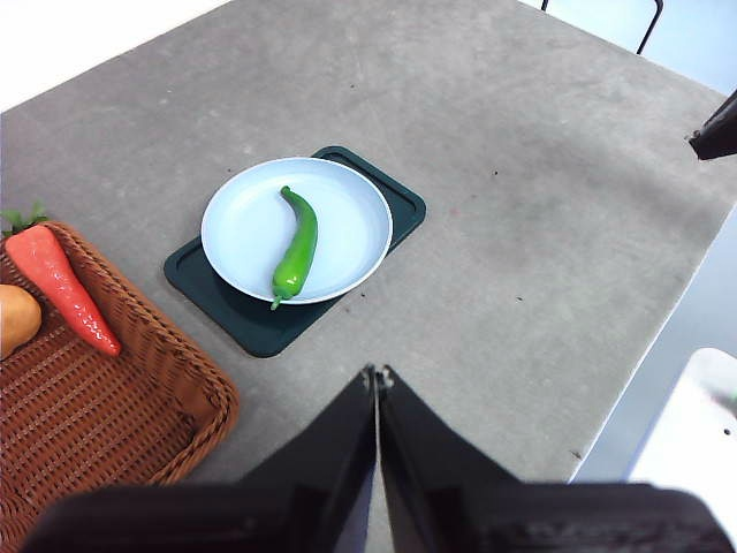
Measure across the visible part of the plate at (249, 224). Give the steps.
Real size ≈ 20.6 cm
Opposite edges: (202, 230), (392, 230)
Size in the image = 392 - 202 = 190 px
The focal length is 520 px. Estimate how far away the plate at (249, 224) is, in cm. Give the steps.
Distance = focal length × real size / size in the image = 520 × 20.6 / 190 = 56.4 cm
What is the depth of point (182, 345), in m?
0.433
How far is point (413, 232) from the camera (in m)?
0.599
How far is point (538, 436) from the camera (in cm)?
47.1
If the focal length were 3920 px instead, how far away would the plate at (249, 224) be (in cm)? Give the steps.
Distance = focal length × real size / size in the image = 3920 × 20.6 / 190 = 425.0 cm
